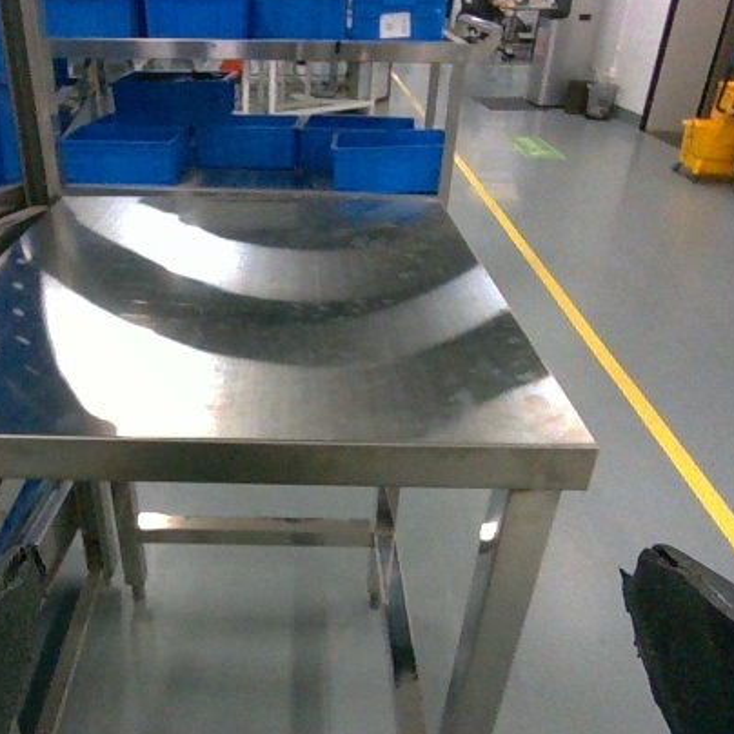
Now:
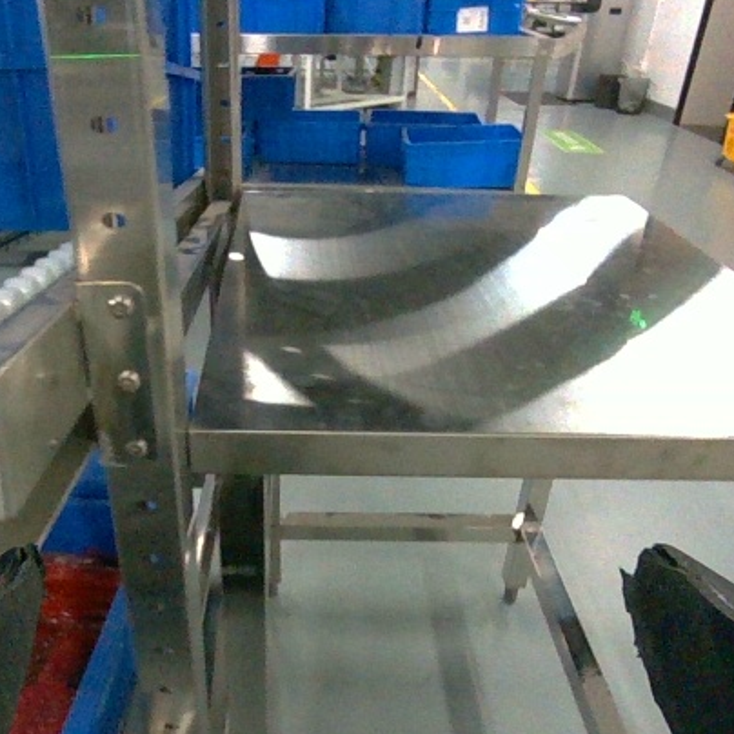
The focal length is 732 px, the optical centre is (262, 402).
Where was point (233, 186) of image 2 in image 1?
[49, 190]
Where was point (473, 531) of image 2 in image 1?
[337, 535]
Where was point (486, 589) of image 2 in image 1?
[354, 593]
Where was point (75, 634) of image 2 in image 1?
out of view
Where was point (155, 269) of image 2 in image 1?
out of view
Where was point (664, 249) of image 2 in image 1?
[441, 254]
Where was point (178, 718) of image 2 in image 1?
out of view
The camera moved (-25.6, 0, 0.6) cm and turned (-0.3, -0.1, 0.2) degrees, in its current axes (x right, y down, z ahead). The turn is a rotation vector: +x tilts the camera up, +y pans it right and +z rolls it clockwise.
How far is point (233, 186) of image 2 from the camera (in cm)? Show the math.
Match in image 1: (49, 190)
Lens distortion: small
Corrected for the turn = (49, 190) rotated by (0.3, 0.1, -0.2) degrees = (49, 187)
Parallax in x = 49 − 233 = -184 px
Pixels from centre = 49 − 262 = -213 px
Depth = (focal length × move right − pixels from centre × move ahead) / parallax = (732 × (-25.6) − (-213) × 0.6) / (-184) = (-18739.2 − (-127.8)) / (-184) = -18611.4 / (-184) = 101.1 cm
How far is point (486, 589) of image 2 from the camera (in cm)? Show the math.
Match in image 1: (354, 593)
Lens distortion: small
Corrected for the turn = (354, 593) rotated by (0.3, 0.1, -0.2) degrees = (356, 589)
Parallax in x = 356 − 486 = -130 px
Pixels from centre = 356 − 262 = 94 px
Depth = (focal length × move right − pixels from centre × move ahead) / parallax = (732 × (-25.6) − 94 × 0.6) / (-130) = (-18739.2 − 56.4) / (-130) = -18795.6 / (-130) = 144.6 cm
